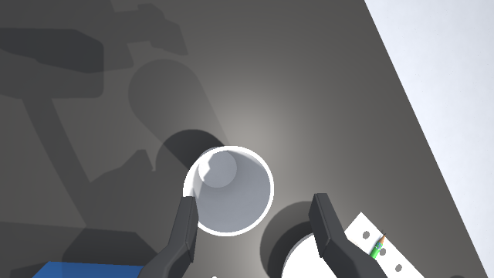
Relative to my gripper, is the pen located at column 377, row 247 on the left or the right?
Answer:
right
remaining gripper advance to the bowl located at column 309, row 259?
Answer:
5.8 cm
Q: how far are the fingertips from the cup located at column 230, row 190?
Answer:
12.8 cm
